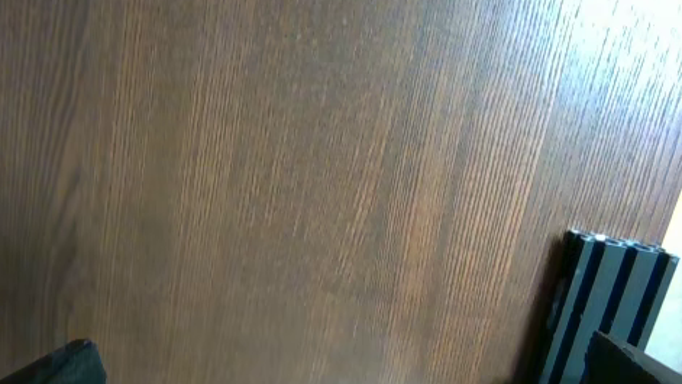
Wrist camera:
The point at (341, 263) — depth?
The distance from the camera to the point at (341, 263) is 31.5 cm.
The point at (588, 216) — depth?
The distance from the camera to the point at (588, 216) is 30.6 cm.
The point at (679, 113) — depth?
The distance from the camera to the point at (679, 113) is 29.2 cm.
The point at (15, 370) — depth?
The distance from the camera to the point at (15, 370) is 33.6 cm.
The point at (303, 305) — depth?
The distance from the camera to the point at (303, 305) is 32.2 cm.
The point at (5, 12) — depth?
The distance from the camera to the point at (5, 12) is 28.3 cm.
